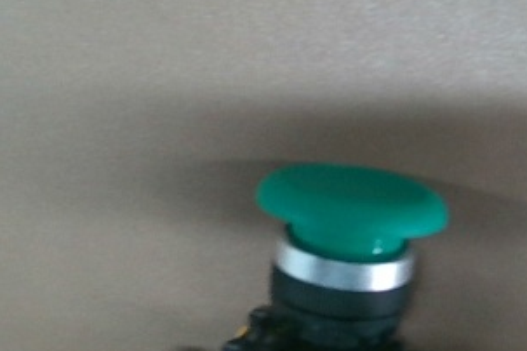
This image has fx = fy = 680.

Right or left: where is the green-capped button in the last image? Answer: right
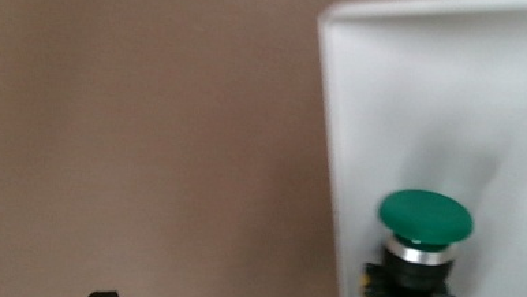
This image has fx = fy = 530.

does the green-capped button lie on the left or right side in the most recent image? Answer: right
